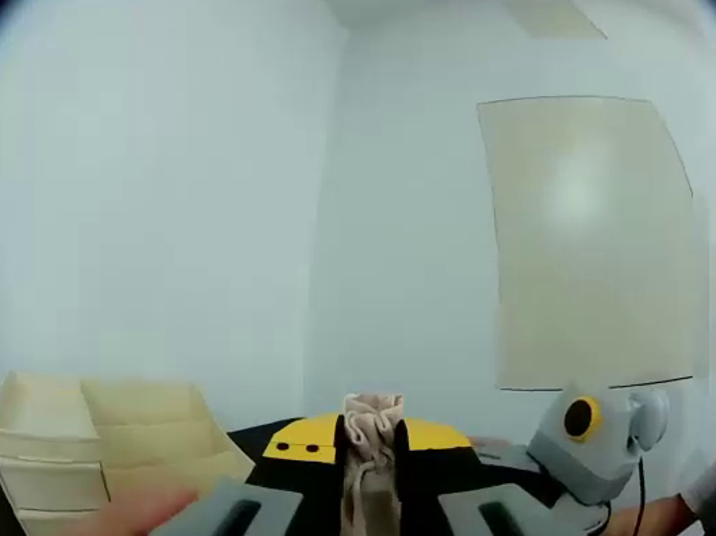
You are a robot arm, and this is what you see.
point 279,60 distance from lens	75.0 cm.
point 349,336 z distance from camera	75.4 cm.
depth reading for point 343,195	86.0 cm.
